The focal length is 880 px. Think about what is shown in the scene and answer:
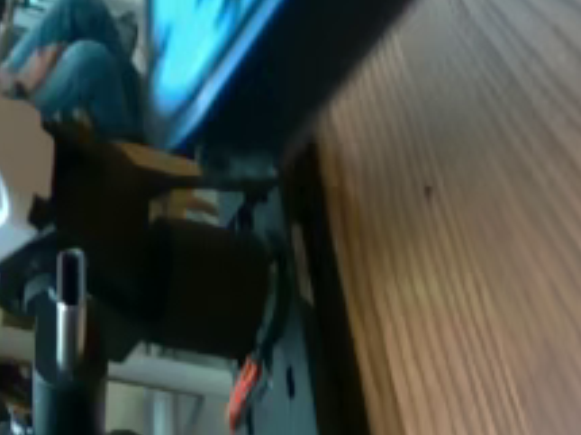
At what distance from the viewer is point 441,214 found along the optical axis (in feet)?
1.24

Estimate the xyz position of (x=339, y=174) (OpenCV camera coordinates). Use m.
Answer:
(0.022, -0.022, 0.462)

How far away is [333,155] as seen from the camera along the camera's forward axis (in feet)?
1.55

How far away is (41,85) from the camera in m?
1.81

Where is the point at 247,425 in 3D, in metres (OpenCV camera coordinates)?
(-0.023, 0.098, 0.429)

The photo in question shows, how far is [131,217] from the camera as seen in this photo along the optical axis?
38.7 centimetres

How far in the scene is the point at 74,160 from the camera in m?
0.37

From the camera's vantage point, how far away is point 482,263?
35.0cm

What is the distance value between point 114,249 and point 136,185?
3.8cm

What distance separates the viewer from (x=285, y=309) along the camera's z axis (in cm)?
42.1

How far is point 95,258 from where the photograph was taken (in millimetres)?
361

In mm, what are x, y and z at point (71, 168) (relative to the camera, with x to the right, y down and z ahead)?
(-93, -20, 364)

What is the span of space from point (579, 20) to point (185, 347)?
211 mm

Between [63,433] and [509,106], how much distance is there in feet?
0.98

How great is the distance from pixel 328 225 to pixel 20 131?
17.4cm

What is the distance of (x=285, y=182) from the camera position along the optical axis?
473mm
